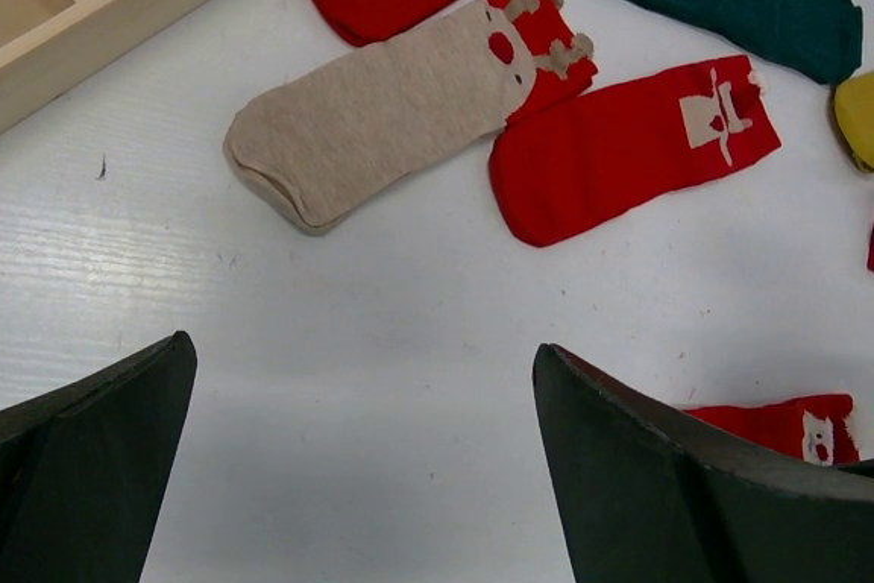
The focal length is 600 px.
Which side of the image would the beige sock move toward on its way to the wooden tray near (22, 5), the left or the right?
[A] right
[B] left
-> B
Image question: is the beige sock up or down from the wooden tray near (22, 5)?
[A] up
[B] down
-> B
